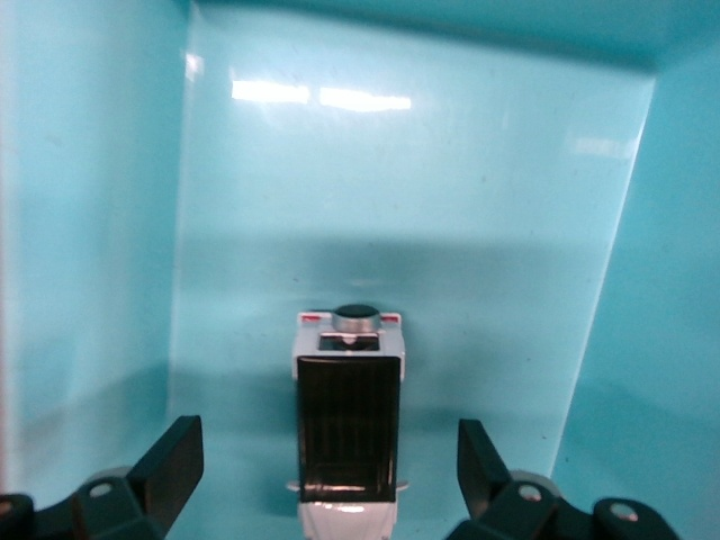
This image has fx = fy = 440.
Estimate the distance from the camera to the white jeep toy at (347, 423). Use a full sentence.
From the viewpoint of this photo, the white jeep toy at (347, 423) is 17.7 cm away.
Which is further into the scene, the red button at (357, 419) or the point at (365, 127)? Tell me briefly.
I can't see the red button here.
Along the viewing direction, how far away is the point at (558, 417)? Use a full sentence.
Along the camera's viewing axis, the point at (558, 417) is 24.3 cm out.
